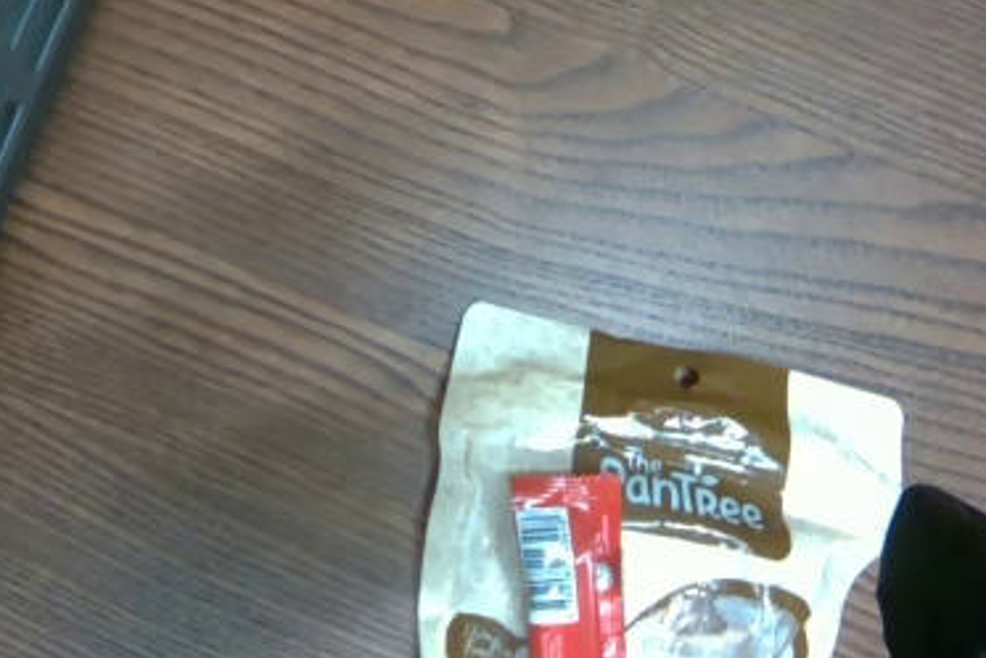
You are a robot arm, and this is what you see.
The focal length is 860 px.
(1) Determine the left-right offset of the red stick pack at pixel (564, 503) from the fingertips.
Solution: 4.6 cm to the right
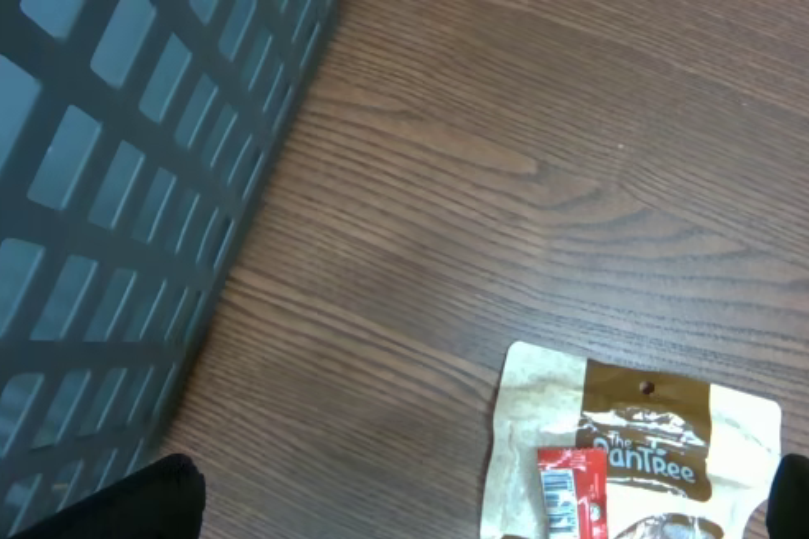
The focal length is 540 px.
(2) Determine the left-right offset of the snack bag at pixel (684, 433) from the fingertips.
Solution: 10.8 cm to the right
